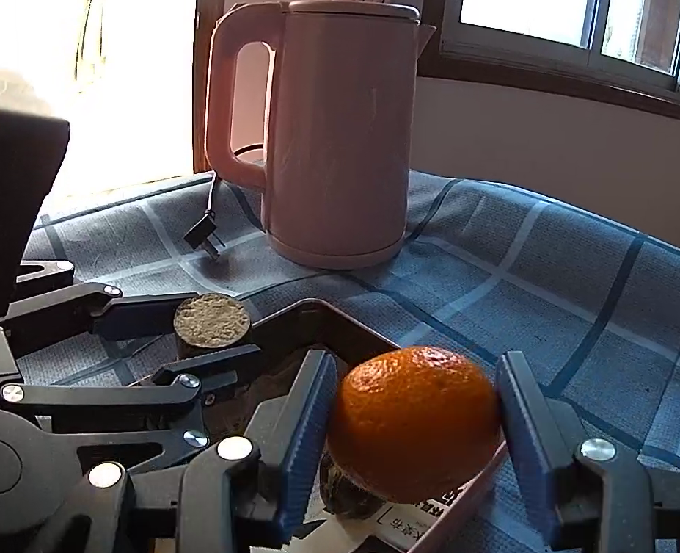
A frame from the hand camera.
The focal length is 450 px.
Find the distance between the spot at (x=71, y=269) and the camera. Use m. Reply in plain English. In this image, the depth of the spot at (x=71, y=269) is roughly 0.175 metres.
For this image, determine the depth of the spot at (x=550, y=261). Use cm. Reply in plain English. The spot at (x=550, y=261) lies at roughly 37.6 centimetres from the camera.
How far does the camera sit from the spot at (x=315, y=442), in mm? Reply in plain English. The depth of the spot at (x=315, y=442) is 97 millimetres.
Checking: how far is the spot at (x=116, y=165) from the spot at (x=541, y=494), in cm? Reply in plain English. The vector from the spot at (x=116, y=165) to the spot at (x=541, y=494) has a length of 124.3 centimetres.
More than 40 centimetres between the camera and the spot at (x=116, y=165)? Yes
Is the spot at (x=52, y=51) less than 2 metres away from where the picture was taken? Yes
